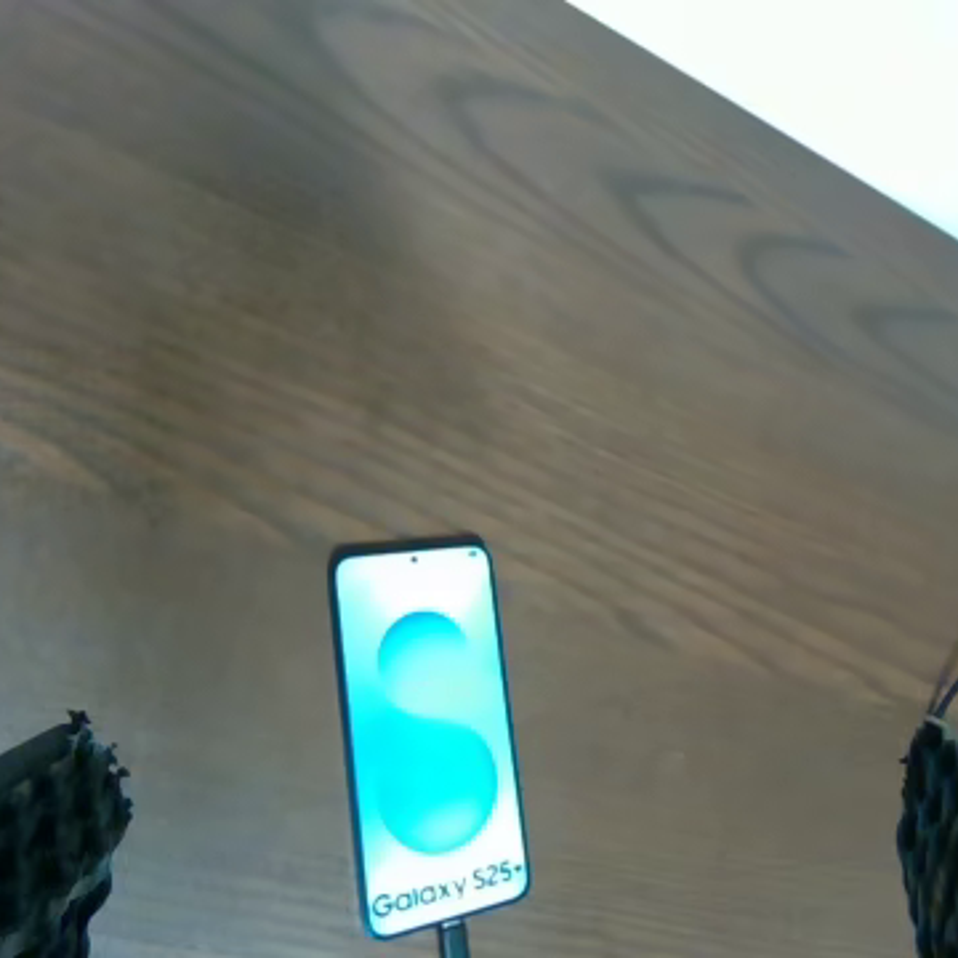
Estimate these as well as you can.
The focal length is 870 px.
Q: What's the approach distance from the fingertips to the phone in millimeters? Answer in a sentence.
A: Moving straight along its axis, the tool tip reaches the level of the phone after 229 millimetres.
Q: How far do I need to slide sideways to line up with the phone in millimeters? Answer in a sentence.
A: The left/right displacement of the phone relative to the tool tip is 43 millimetres to the left.
